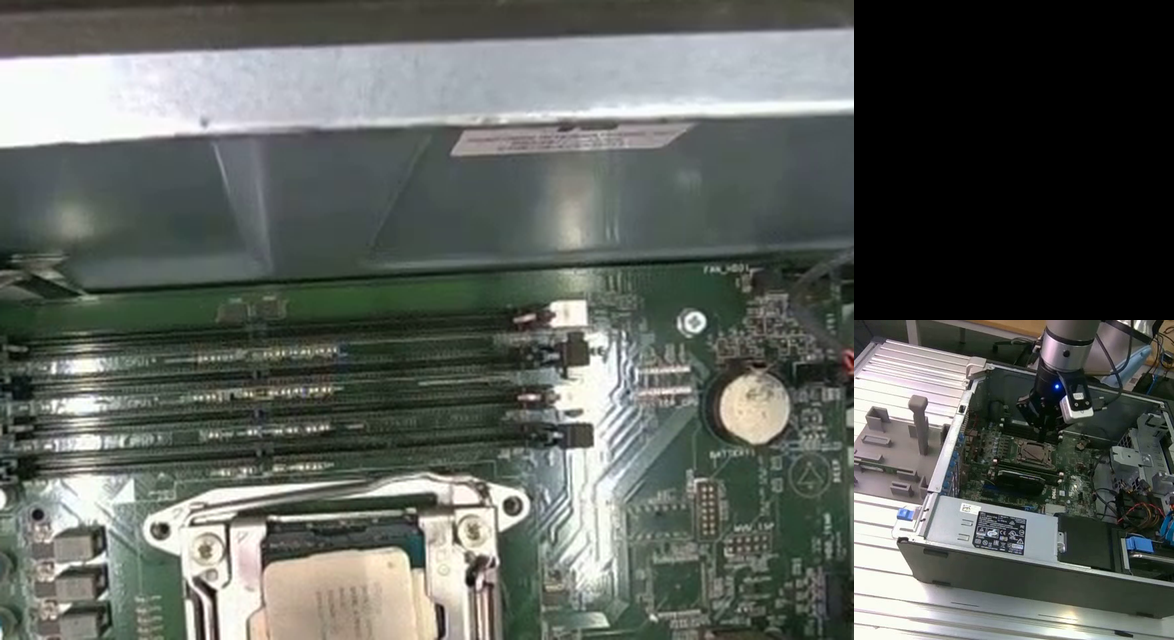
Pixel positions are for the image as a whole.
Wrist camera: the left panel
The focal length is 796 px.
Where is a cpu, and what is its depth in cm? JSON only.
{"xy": [331, 614], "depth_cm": 20.7}
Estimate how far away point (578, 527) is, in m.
0.218
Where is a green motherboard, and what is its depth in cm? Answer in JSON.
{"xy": [654, 546], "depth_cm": 21.9}
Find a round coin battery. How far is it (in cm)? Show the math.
Location: (748, 402)
Edge pixels: (717, 376), (778, 436)
Apparent span = √((778 - 717)² + (436 - 376)²) = 86 px
Physical span ≈ 2.3 cm
Distance from the camera = focal length · physical span / apparent span = 796 · 2.3 / 86 = 21.3 cm
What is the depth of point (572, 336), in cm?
20.4
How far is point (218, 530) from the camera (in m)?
0.208
